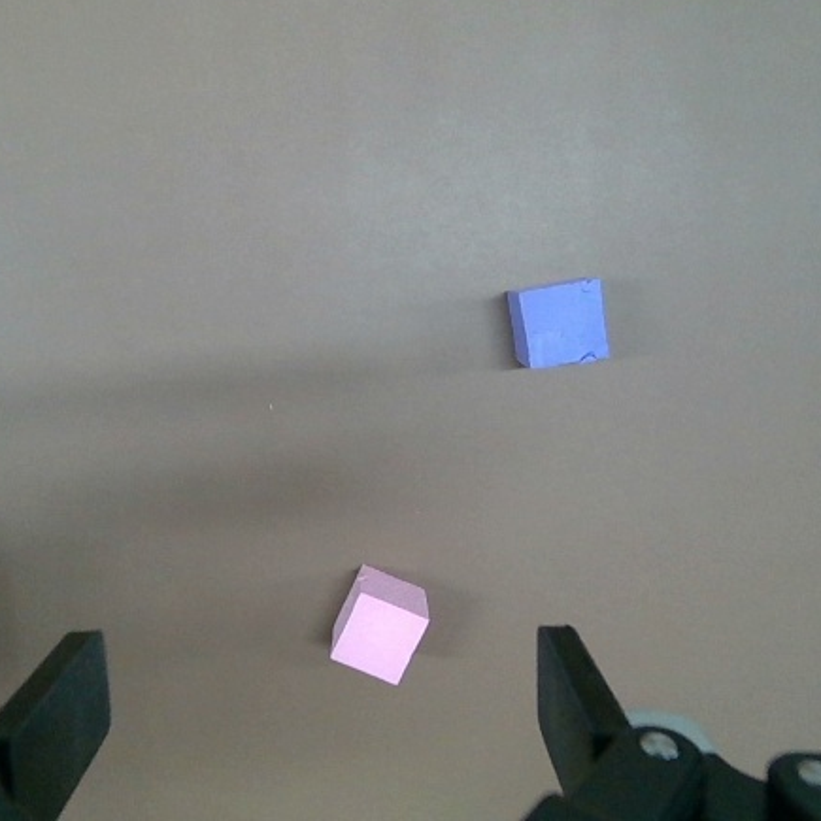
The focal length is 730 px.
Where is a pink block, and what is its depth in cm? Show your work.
Location: (382, 621)
Opposite edges: (362, 671), (399, 581)
Span in the image = sqrt((399 - 362)**2 + (671 - 581)**2) = 97 px
Real span ~ 7.6 cm
Distance = focal length * real span / span in the image = 730 * 7.6 / 97 = 57.2 cm
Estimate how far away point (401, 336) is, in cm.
60.4
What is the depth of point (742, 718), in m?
0.642
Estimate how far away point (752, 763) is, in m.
0.647
